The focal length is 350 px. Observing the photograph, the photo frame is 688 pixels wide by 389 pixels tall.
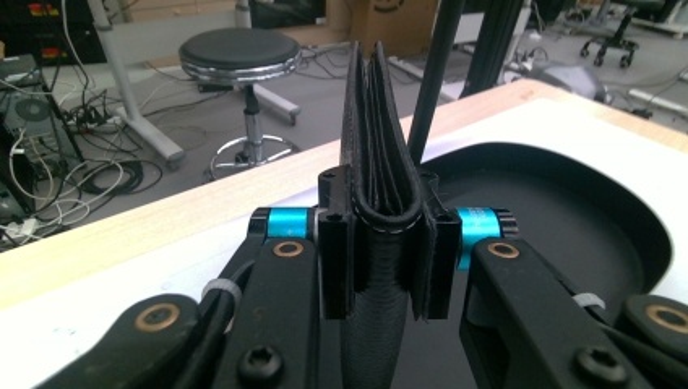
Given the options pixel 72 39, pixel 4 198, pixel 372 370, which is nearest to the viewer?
pixel 372 370

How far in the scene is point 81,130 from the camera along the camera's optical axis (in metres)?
1.435

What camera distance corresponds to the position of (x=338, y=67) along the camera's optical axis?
7.429ft

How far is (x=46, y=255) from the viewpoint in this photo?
226 mm

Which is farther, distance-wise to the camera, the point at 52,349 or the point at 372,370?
the point at 52,349

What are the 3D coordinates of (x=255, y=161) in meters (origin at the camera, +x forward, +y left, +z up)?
(1.186, 0.298, 0.112)

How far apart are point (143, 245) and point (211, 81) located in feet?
2.345

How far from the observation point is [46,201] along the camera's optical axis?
3.714 feet

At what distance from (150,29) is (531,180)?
1.552 meters

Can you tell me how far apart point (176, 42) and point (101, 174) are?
0.618 m

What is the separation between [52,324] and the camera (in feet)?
0.619

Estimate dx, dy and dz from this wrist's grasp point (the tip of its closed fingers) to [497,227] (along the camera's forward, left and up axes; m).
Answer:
(-0.027, -0.028, -0.001)

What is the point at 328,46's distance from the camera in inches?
100.92

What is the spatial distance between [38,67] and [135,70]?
85.9cm

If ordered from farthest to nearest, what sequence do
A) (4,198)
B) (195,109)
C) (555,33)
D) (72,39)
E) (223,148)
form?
(555,33) → (72,39) → (195,109) → (223,148) → (4,198)

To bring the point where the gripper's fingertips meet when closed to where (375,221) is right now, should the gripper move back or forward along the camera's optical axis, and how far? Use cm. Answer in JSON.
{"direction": "back", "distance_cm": 2.7}

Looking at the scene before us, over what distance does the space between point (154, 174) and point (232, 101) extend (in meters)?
0.644

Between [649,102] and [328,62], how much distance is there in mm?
2059

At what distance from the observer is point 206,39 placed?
0.941 meters

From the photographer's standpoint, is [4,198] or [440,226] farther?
[4,198]

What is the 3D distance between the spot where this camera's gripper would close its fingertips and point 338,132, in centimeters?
153.8

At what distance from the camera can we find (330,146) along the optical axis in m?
0.369

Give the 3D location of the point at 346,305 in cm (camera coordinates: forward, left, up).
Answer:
(9.0, -0.1, -2.8)

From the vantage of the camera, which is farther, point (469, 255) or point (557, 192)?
point (557, 192)

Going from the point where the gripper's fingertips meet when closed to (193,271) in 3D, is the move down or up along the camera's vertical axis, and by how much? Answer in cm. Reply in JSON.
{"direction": "down", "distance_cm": 4.1}

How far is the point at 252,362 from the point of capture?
48mm

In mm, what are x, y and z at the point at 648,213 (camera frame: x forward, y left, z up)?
(245, -213, -13)
